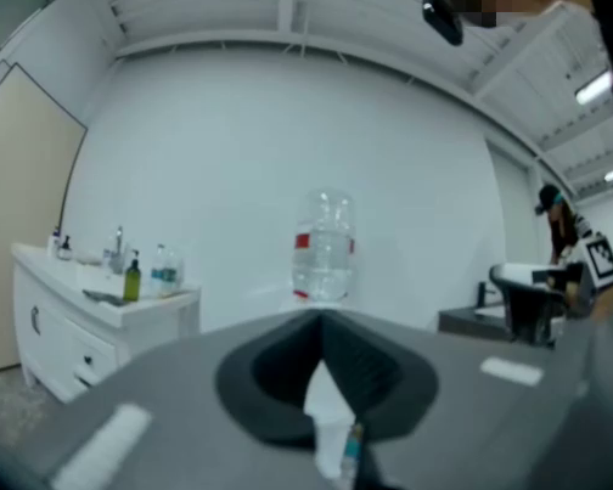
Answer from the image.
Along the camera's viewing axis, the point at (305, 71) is 42.8 in out.
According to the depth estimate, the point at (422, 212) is 41.6 in from the camera.
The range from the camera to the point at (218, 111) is 38.8 in.
